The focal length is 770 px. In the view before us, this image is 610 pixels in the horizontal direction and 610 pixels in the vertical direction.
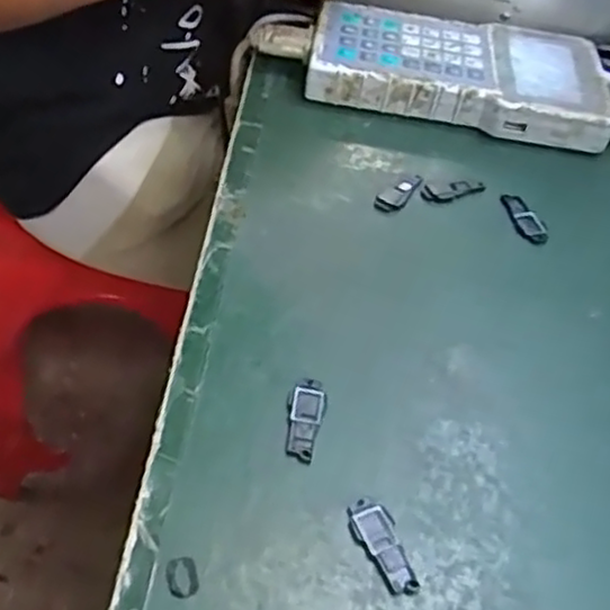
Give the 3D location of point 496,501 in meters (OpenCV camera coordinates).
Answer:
(0.081, 0.082, 0.335)

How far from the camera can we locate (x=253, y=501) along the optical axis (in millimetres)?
323

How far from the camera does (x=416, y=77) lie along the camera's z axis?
490 millimetres

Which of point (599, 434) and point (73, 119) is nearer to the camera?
point (599, 434)

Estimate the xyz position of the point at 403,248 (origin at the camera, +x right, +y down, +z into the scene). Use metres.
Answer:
(0.055, -0.032, 0.434)

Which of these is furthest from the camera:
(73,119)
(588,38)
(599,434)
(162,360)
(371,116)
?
(162,360)

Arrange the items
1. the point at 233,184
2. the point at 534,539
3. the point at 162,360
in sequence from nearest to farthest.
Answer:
the point at 534,539 < the point at 233,184 < the point at 162,360

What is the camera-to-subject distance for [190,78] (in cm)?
65.2

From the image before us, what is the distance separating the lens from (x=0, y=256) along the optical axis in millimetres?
807

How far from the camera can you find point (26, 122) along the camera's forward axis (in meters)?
0.64

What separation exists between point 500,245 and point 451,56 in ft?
0.50

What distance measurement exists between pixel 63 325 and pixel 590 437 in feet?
3.22

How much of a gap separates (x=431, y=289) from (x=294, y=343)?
86 mm

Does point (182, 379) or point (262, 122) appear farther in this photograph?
point (262, 122)

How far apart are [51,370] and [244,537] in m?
0.95

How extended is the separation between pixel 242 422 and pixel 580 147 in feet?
0.99

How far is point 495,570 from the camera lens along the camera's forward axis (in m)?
0.32

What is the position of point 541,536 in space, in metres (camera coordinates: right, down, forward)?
(0.097, 0.094, 0.327)

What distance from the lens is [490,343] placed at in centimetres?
39.2

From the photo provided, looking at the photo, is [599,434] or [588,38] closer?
[599,434]

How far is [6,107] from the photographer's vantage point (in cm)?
63.0

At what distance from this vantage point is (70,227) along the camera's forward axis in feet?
2.35

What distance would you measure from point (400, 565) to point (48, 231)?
0.54 metres
